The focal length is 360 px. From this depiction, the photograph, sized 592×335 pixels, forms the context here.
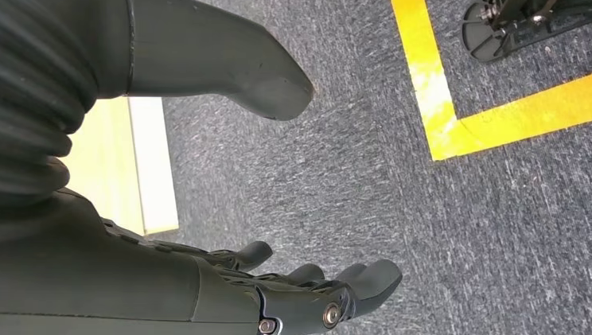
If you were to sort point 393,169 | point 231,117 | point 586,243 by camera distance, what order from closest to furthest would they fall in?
1. point 586,243
2. point 393,169
3. point 231,117

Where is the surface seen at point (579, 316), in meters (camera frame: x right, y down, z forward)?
(0.409, 0.215, 0.494)

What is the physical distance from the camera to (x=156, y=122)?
50.11 inches

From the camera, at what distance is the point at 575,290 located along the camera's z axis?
0.496m

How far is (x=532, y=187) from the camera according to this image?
0.527 m

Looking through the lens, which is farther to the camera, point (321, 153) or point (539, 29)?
point (321, 153)

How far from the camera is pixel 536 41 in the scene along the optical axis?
50.3cm

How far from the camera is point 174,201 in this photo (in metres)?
1.255

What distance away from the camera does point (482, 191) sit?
1.893ft

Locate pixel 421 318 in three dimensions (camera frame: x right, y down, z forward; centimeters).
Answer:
(23.7, 28.6, 66.0)

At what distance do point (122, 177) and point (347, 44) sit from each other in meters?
0.844

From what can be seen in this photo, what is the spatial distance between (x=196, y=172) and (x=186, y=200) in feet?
0.391

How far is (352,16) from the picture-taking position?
2.395 feet

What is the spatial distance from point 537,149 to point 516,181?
5.8 centimetres

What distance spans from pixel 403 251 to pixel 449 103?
0.289 metres

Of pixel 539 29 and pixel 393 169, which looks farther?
pixel 393 169

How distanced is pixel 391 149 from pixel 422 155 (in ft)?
0.209

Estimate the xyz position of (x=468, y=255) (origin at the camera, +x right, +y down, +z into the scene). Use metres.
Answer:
(0.295, 0.151, 0.597)

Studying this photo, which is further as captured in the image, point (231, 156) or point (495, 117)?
point (231, 156)

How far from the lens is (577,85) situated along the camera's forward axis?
482 mm

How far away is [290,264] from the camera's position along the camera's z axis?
35.09 inches

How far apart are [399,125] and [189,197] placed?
786 millimetres

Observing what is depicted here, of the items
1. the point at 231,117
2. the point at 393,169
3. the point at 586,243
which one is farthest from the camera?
the point at 231,117
